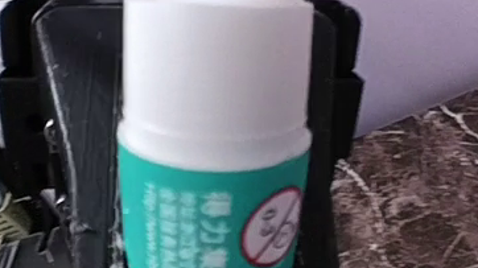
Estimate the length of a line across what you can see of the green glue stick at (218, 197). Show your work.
True size ≈ 2.1 cm
Opposite edges: (122, 196), (302, 198)
Size in the image = √((302 - 122)² + (198 - 196)²) = 180 px
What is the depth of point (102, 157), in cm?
6.9
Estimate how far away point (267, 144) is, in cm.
4.7
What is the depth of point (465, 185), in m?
0.44
